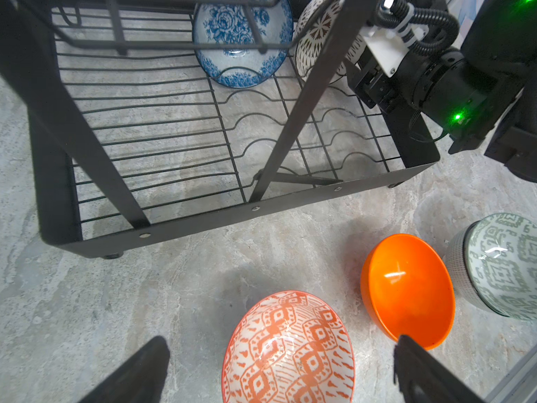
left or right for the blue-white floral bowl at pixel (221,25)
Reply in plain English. In this image, the blue-white floral bowl sits on the gripper's left.
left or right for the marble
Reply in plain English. In this image, the marble sits on the gripper's left.
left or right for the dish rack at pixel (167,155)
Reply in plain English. In this image, the dish rack sits on the gripper's left.
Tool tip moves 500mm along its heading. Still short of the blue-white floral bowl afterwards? No
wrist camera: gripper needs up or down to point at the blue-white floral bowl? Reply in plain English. To line up on the blue-white floral bowl, the camera view shows the gripper should go up.
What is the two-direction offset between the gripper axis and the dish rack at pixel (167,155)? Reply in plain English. In the gripper's own frame, pointing the fingers straight at the dish rack at pixel (167,155) calls for a shift of 128mm to the left and 22mm up.
